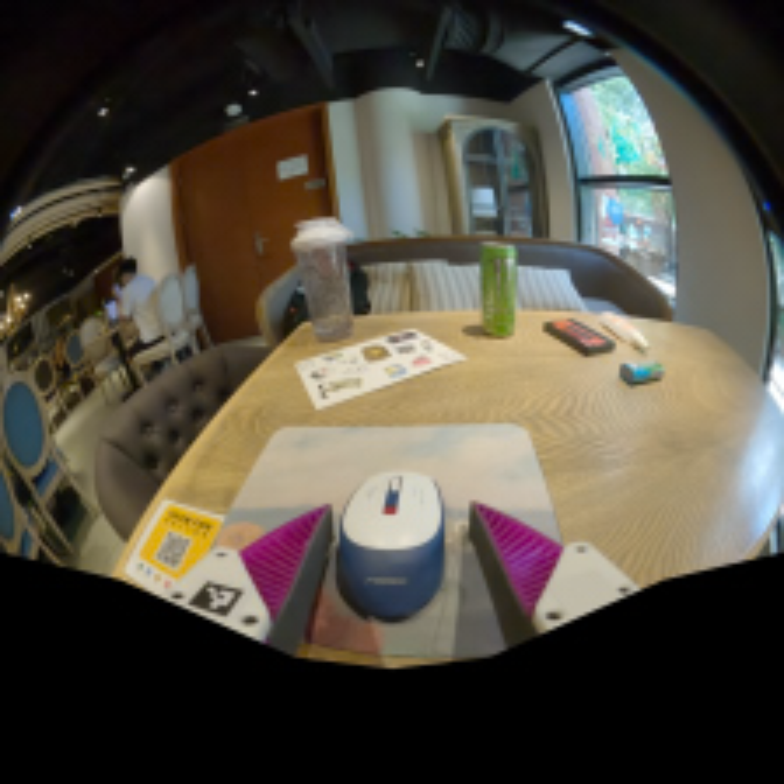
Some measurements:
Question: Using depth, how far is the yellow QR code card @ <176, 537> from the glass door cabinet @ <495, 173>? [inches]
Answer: 118.5

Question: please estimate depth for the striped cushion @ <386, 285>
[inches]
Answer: 53.8

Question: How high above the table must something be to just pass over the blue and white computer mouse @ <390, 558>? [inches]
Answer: 1.8

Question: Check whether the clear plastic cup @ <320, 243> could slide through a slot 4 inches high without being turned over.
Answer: no

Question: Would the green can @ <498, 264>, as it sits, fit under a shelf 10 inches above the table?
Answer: yes

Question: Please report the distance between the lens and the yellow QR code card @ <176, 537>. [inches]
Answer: 7.7

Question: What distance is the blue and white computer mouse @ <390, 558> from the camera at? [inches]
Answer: 5.7

